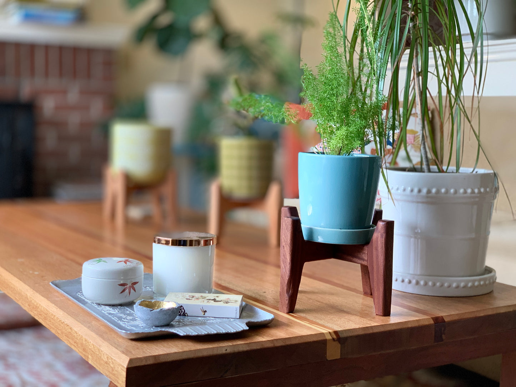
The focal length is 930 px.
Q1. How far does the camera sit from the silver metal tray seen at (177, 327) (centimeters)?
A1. 122.1

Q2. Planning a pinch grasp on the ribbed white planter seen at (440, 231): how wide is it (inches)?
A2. 7.8

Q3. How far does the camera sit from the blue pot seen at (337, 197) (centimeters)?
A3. 132.3

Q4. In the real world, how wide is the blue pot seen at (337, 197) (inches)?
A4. 4.9

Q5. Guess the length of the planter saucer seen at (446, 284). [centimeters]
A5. 15.9

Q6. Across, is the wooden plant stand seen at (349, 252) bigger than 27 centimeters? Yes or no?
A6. No.

